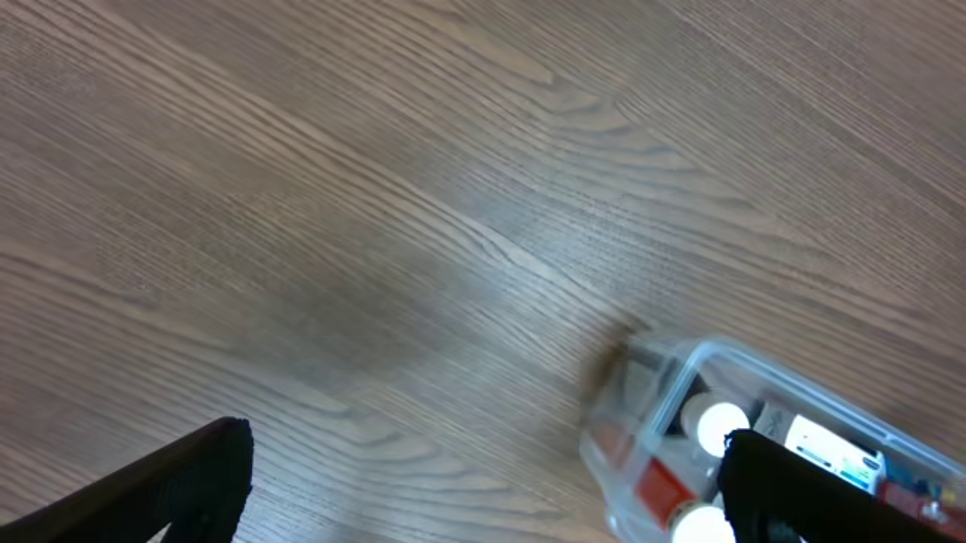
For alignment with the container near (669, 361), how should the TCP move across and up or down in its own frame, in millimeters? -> 142 right, 154 down
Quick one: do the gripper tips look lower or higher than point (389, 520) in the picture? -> higher
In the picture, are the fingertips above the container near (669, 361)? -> no
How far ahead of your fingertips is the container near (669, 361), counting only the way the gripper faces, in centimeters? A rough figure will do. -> 24
